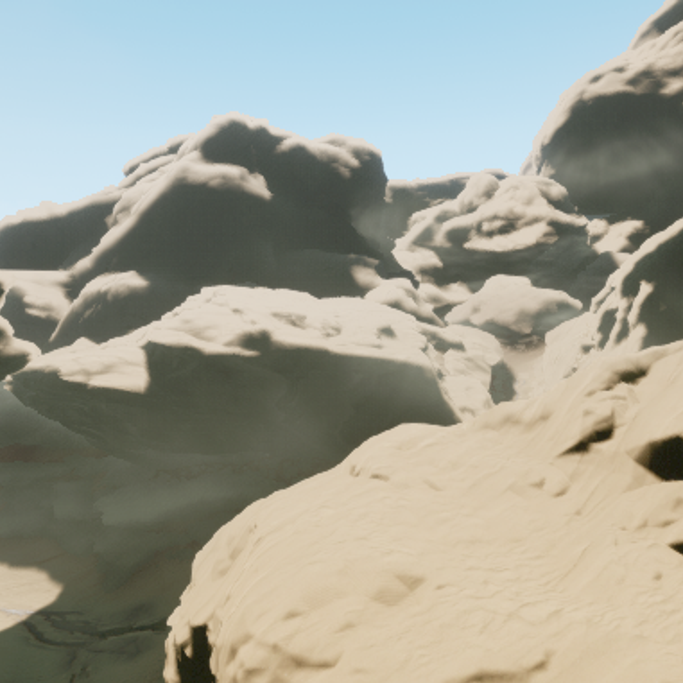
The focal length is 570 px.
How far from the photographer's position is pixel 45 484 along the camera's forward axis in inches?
2244

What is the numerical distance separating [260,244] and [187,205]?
37.6ft

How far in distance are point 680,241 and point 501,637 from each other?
135ft

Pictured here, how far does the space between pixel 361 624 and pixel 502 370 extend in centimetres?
6002

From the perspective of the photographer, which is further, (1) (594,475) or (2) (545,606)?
(1) (594,475)

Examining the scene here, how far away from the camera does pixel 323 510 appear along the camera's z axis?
18268 mm

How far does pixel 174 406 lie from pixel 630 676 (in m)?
38.4

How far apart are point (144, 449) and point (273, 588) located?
39706mm

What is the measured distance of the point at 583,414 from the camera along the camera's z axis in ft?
62.2

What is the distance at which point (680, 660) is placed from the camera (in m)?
10.6

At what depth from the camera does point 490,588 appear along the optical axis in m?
13.9

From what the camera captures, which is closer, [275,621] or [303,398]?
[275,621]

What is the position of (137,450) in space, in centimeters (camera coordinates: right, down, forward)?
(-1744, 934, 5112)

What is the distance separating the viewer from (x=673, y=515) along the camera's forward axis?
48.0 feet

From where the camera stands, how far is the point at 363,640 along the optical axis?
42.1 feet

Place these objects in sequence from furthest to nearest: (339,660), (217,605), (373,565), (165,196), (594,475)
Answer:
(165,196), (217,605), (594,475), (373,565), (339,660)

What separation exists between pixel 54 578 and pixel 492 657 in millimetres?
44323

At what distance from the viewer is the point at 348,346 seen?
48458 mm

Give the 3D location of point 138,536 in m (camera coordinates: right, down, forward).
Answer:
(-16.18, 15.69, 48.16)

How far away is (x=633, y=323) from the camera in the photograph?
46.2 m

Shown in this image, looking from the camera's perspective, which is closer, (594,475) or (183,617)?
(594,475)

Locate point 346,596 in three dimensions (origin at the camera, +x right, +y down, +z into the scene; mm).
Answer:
(171, 6084, 14033)

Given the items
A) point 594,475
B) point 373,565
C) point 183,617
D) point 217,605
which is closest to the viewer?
point 373,565
